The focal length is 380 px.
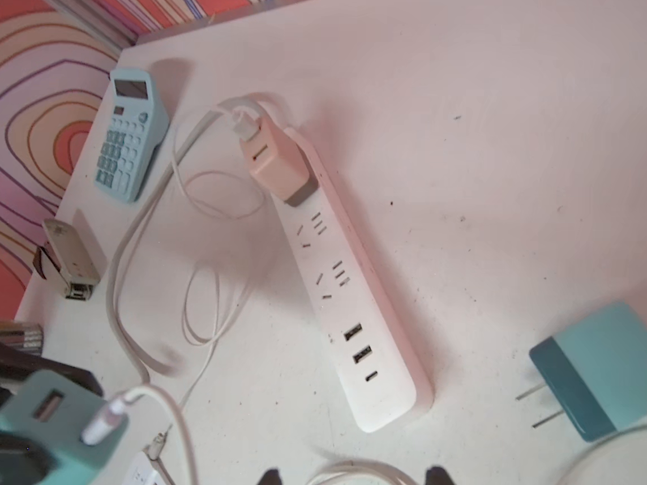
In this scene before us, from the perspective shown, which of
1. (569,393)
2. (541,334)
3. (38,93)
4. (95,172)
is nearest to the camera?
(569,393)

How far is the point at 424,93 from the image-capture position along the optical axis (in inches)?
10.91

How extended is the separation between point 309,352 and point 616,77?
0.240 meters

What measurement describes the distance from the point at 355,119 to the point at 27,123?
0.590 m

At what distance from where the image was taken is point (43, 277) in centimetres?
52.9

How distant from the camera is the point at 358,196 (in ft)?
0.931

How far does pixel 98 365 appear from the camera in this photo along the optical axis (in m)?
0.429

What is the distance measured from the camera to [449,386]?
0.662 feet

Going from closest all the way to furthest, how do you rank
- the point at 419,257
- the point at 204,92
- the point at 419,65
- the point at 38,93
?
the point at 419,257 → the point at 419,65 → the point at 204,92 → the point at 38,93

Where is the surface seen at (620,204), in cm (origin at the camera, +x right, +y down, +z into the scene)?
(15.0, -1.8, 17.9)

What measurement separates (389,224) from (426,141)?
2.36 inches

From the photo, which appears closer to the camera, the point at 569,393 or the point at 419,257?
the point at 569,393

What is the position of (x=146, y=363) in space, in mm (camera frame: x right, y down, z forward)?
(-169, 110, 378)

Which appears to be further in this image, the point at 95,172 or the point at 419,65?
the point at 95,172

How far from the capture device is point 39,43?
64.8 cm

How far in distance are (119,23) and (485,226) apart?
0.720 metres

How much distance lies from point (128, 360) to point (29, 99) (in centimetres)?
47.4

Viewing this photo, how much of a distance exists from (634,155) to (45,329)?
0.658 m

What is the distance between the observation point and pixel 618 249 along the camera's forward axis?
174 millimetres

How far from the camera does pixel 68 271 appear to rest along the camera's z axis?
0.476 m

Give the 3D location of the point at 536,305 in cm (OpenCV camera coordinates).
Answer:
(11.2, 3.1, 18.8)

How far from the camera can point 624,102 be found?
0.193m

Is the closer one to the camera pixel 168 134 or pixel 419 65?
pixel 419 65
